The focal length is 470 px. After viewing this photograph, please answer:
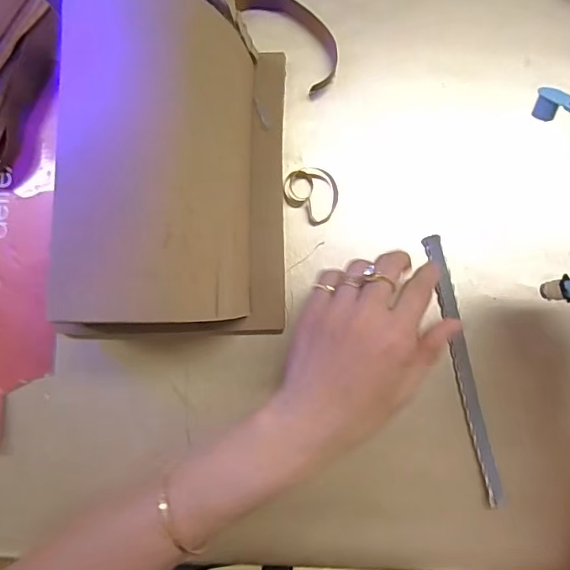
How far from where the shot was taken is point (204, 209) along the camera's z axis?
274 millimetres

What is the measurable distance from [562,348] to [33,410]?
38.3 cm

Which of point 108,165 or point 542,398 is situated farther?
point 542,398

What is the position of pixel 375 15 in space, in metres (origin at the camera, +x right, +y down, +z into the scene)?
(0.072, -0.215, 0.362)

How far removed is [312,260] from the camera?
1.153 ft

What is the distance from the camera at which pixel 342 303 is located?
0.282 meters

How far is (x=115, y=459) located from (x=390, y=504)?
0.635 ft

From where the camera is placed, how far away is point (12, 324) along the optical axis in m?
0.350

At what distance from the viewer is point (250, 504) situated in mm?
270

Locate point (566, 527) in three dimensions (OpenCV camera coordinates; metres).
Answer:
(0.200, 0.171, 0.341)

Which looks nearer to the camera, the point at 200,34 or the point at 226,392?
the point at 200,34

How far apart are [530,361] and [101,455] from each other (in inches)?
12.44

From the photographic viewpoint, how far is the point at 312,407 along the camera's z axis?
0.904ft

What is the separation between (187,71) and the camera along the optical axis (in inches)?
10.23

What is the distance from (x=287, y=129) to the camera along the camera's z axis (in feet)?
1.168

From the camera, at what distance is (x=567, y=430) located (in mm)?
348

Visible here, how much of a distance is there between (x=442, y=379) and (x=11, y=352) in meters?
0.309

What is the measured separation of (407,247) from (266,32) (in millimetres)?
198

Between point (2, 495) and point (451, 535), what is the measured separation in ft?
1.023

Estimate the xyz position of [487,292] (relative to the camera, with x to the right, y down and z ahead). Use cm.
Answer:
(15.0, 0.5, 34.7)

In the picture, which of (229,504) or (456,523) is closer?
(229,504)
